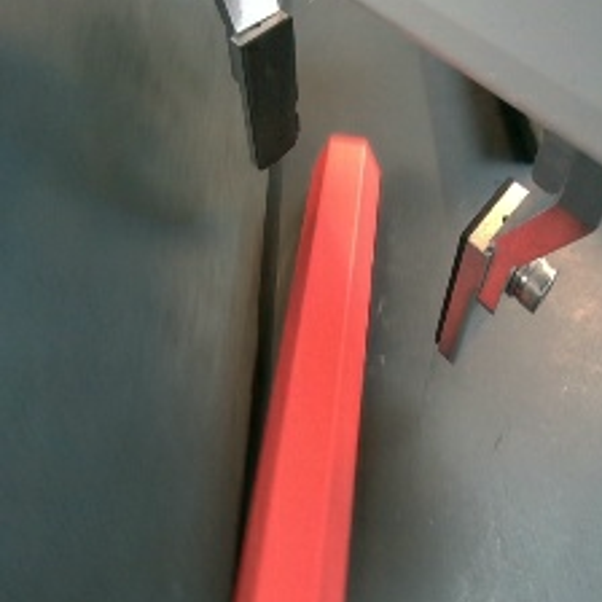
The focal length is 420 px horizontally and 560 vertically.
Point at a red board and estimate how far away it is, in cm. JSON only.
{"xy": [294, 557], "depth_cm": 12.0}
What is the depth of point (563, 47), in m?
0.06
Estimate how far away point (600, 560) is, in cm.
14.8
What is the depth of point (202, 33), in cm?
20.7
